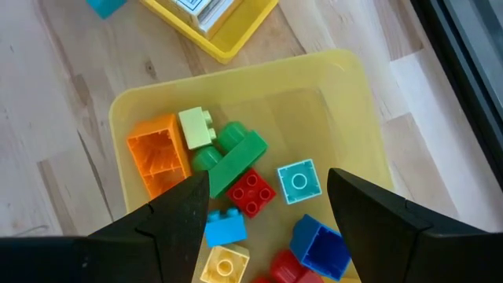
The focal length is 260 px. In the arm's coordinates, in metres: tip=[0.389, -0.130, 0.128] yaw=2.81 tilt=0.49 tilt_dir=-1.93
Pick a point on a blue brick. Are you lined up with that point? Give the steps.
Blue brick: pixel (318, 248)
Where the gripper would land: (260, 179)
Error right in the image ≈ 0.044 m
Error up in the image ≈ -0.051 m
Image right, in the arm's axes = (cos(yaw), sin(yaw)) = (cos(2.81), sin(2.81)) = (-0.946, 0.326)
Image up, in the arm's axes = (-sin(yaw), cos(yaw)) = (-0.326, -0.946)
Move = error right * image right + error up * image up = 0.044 * (-0.946, 0.326) + (-0.051) * (-0.326, -0.946) = (-0.025, 0.063) m
Goal = tip + move = (0.389, -0.130) + (-0.025, 0.063) = (0.364, -0.067) m
Distance to move = sqrt((-0.025)^2 + 0.063^2) = 0.068 m
Lined up (within 0.02 m)? 0.068 >= 0.02, so no
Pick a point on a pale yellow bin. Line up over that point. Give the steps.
Pale yellow bin: pixel (297, 97)
Where the gripper would land: (260, 179)
Error right in the image ≈ 0.037 m
Error up in the image ≈ 0.079 m
Image right, in the arm's axes = (cos(yaw), sin(yaw)) = (cos(2.81), sin(2.81)) = (-0.946, 0.326)
Image up, in the arm's axes = (-sin(yaw), cos(yaw)) = (-0.326, -0.946)
Move = error right * image right + error up * image up = 0.037 * (-0.946, 0.326) + 0.079 * (-0.326, -0.946) = (-0.061, -0.063) m
Goal = tip + move = (0.389, -0.130) + (-0.061, -0.063) = (0.328, -0.193) m
Distance to move = sqrt((-0.061)^2 + (-0.063)^2) = 0.088 m
Already lined up (within 0.02 m)? 0.088 >= 0.02, so no
